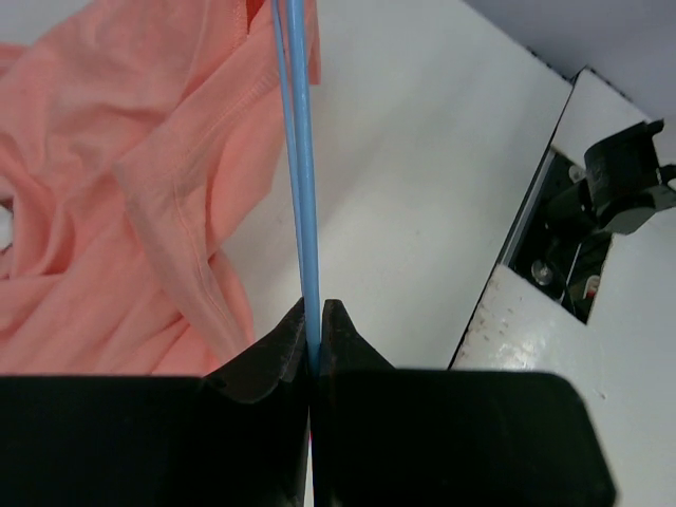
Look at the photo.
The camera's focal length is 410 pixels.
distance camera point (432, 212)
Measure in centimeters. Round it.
46 centimeters
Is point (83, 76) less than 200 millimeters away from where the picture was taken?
no
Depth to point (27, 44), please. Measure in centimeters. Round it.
38 centimeters
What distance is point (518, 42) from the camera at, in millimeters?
641 millimeters
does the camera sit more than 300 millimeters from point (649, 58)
yes
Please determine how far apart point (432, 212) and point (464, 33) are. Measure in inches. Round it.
12 inches
